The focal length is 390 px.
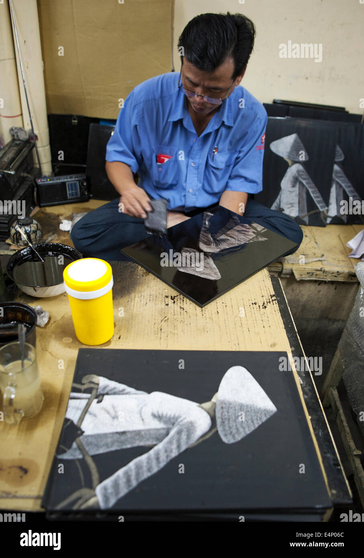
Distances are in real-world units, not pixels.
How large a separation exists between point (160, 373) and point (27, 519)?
0.42m

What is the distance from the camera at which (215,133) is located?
179 centimetres

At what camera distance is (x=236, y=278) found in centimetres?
128

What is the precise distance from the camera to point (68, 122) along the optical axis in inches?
96.0

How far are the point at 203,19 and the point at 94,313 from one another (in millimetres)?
1121

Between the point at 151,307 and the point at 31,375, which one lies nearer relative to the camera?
the point at 31,375

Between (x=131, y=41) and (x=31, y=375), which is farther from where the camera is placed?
(x=131, y=41)

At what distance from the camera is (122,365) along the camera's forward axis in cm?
98

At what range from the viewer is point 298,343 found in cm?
112

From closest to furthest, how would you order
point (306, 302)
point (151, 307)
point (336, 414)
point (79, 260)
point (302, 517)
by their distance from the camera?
point (302, 517) < point (79, 260) < point (151, 307) < point (336, 414) < point (306, 302)

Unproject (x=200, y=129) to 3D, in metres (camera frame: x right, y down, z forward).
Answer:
(0.08, -0.67, 1.77)

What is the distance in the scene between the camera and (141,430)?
0.84 meters

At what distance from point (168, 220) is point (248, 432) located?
1128mm

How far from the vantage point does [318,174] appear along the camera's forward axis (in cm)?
232

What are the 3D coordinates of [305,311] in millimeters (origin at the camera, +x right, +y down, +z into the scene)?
(691, 182, 2199)

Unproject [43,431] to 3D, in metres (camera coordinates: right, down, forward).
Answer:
(-0.30, 0.33, 0.86)

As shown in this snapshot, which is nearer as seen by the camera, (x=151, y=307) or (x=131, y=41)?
(x=151, y=307)

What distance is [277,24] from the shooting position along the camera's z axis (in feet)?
7.39

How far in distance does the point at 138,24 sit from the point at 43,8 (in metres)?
0.52

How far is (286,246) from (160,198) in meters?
0.73

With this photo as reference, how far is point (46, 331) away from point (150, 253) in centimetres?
44

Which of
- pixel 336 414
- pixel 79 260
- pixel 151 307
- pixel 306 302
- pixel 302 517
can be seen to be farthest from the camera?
pixel 306 302

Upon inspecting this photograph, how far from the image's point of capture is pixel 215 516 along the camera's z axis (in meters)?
0.73
